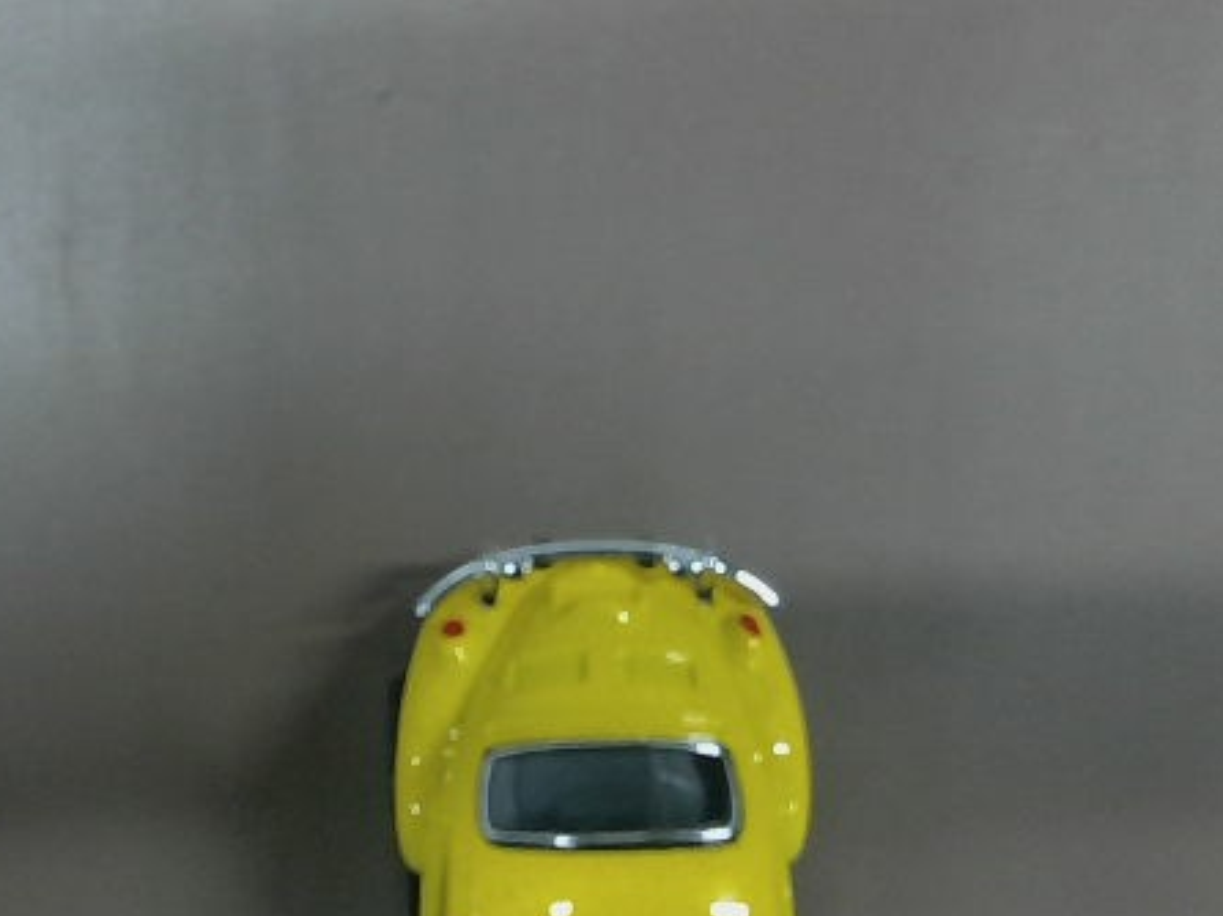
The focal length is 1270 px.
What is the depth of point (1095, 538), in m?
0.173
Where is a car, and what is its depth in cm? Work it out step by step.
Pixel: (604, 782)
Edge pixels: (418, 894), (791, 894)
Apparent size = 791 - 418 = 373 px
Real size ≈ 4.2 cm
Distance from the camera = focal length × real size / apparent size = 1270 × 4.2 / 373 = 14.3 cm
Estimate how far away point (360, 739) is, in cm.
17.8
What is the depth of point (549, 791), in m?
0.142
